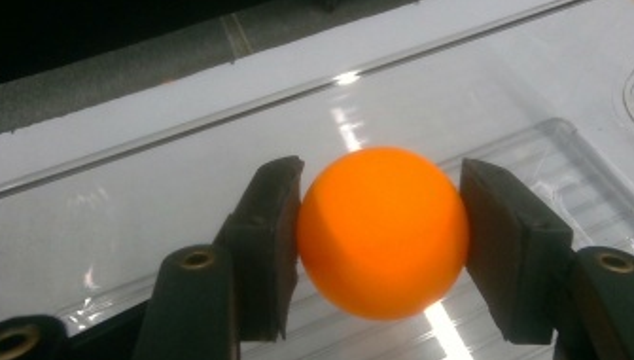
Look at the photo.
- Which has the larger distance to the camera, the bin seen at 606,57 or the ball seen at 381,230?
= bin
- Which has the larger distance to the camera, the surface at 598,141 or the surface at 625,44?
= surface at 625,44
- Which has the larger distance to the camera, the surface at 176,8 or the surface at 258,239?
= surface at 176,8
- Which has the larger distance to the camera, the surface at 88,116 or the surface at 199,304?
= surface at 88,116
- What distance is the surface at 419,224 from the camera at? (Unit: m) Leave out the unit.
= 0.071
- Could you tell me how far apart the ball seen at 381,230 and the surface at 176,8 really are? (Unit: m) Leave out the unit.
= 1.199
